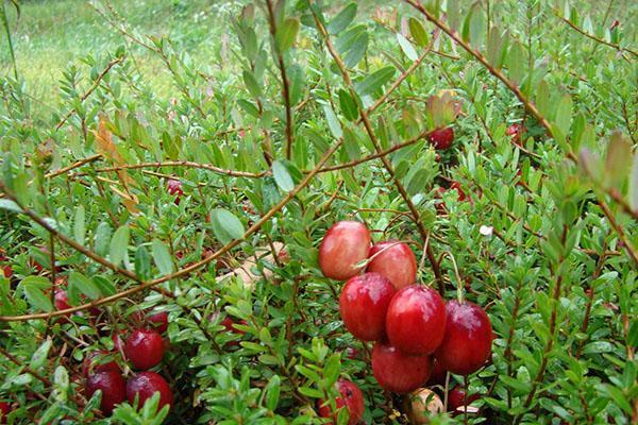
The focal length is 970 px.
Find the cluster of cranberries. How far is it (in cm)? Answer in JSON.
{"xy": [138, 358], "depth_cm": 27.5}
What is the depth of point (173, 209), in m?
0.318
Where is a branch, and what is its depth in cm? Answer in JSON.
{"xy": [383, 158], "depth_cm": 25.1}
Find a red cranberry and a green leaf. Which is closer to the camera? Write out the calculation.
Red cranberry: pixel (465, 338), depth ≈ 24.2 cm
Green leaf: pixel (618, 160), depth ≈ 19.9 cm
Comparison: 19.9 < 24.2
Answer: green leaf
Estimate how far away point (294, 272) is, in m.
0.273
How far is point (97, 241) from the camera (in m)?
0.255
